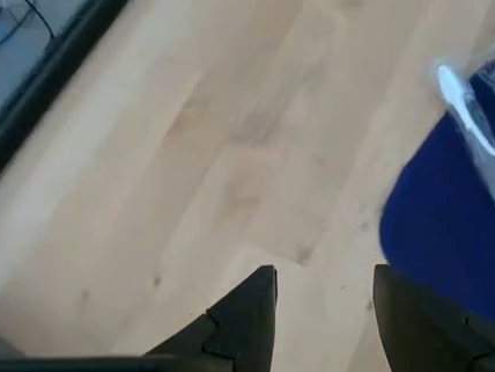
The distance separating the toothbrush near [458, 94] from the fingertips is 0.214 m.
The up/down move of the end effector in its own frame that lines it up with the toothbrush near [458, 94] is 0.044 m up.
